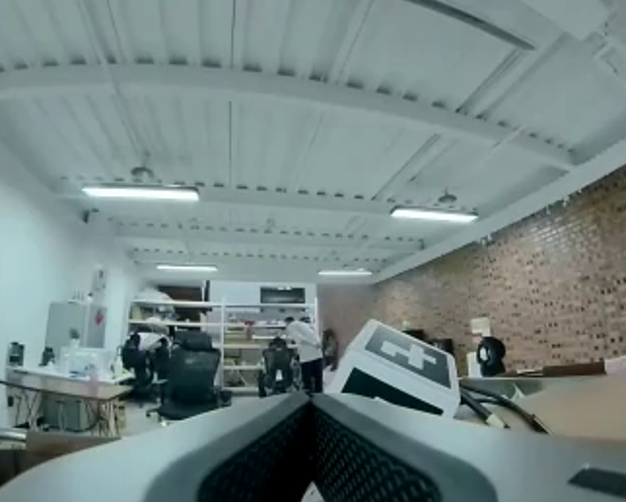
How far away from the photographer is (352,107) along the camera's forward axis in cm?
198.0

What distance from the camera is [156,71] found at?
1652mm

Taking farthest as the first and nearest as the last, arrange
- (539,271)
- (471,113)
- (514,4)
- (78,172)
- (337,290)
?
(337,290), (539,271), (78,172), (471,113), (514,4)

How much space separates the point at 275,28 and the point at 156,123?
1368mm

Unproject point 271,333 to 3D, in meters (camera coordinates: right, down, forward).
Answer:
(-0.720, 1.424, 4.916)

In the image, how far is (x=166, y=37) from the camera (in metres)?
1.499

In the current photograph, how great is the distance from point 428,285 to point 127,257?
5.310 m

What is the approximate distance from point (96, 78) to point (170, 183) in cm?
179.1

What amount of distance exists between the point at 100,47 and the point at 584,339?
17.502ft

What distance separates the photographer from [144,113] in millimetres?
2123

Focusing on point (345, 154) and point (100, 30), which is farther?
point (345, 154)

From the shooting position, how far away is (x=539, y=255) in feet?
11.017

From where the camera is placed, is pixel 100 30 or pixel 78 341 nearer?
pixel 100 30

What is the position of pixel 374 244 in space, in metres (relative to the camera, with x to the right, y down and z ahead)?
(1.007, -0.112, 4.755)

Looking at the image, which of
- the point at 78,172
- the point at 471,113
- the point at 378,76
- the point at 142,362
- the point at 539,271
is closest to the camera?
the point at 378,76

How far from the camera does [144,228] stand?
4.265 m

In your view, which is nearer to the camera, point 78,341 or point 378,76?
point 378,76

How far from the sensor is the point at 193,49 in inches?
63.60

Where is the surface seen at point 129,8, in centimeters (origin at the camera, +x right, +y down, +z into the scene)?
(-107.5, -141.0, 125.4)

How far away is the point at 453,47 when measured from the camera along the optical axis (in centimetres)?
162.2

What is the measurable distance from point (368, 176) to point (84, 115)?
2.894 m

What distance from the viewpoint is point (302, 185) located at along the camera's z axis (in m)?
3.464

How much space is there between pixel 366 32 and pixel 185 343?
3493 mm
